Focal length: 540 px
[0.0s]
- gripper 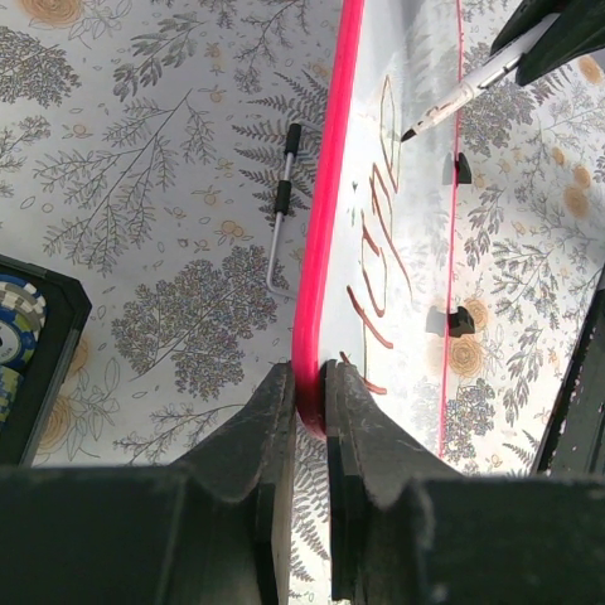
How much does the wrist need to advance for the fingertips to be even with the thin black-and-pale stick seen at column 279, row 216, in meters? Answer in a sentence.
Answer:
The thin black-and-pale stick seen at column 279, row 216 is 0.236m ahead.
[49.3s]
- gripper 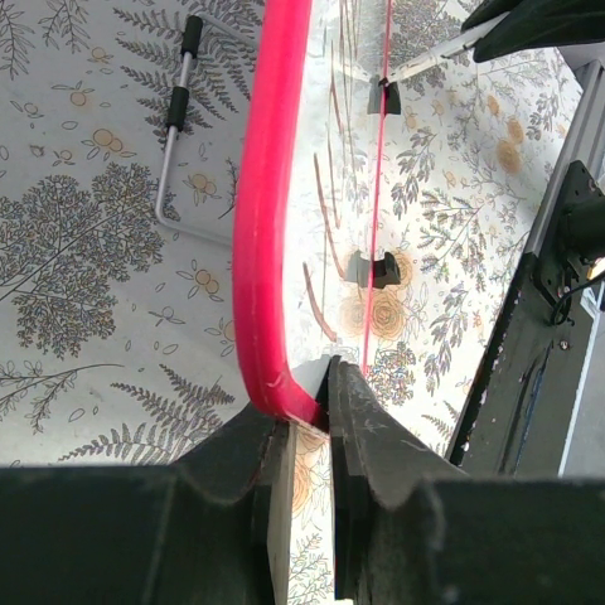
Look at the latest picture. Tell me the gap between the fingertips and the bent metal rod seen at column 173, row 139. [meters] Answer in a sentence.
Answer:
Distance is 0.233m.
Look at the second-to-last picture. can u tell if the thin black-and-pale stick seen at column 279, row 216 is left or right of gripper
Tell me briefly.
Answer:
Looks like left.
